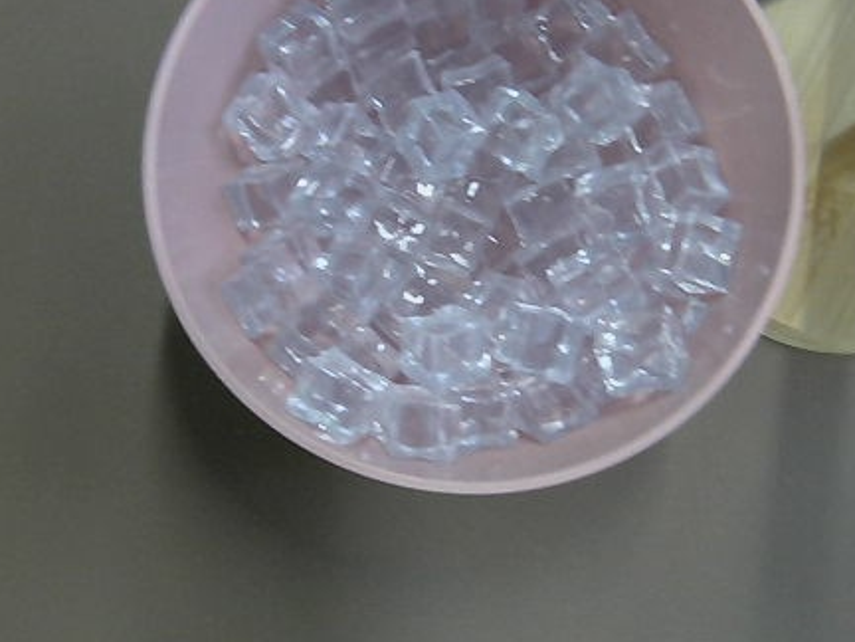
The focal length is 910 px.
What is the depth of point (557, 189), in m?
0.324
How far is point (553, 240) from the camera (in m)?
0.322
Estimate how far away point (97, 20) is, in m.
0.377
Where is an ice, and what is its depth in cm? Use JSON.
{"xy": [335, 395], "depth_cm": 28.9}
